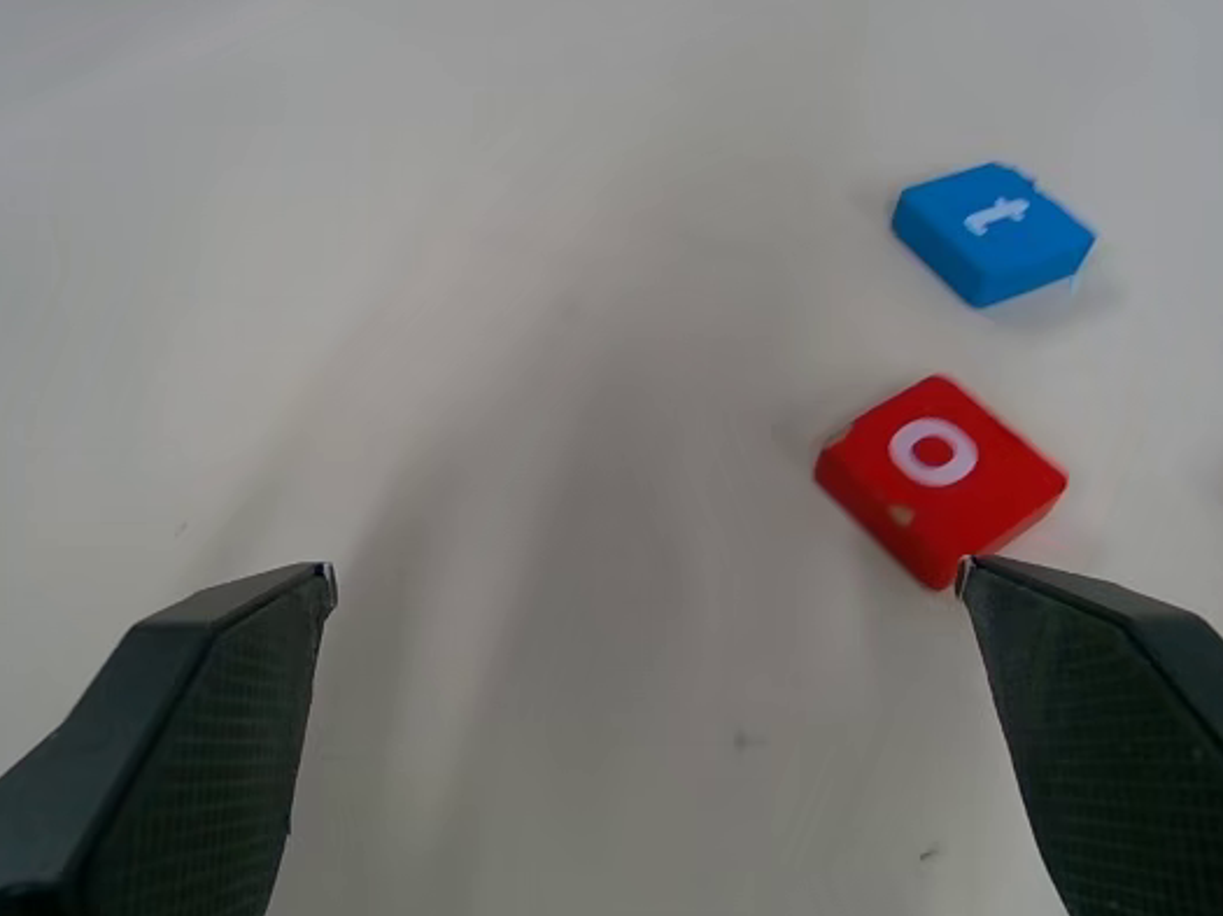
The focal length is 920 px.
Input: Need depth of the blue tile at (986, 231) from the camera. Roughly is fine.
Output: 19 centimeters
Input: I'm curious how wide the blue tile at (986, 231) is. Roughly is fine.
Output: 3 centimeters
